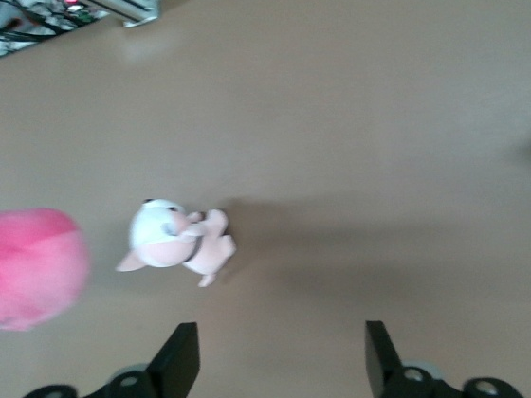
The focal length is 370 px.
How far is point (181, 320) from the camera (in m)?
0.783
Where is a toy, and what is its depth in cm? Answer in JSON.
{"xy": [169, 237], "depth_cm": 57.2}
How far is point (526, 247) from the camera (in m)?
0.519
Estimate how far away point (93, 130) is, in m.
0.830
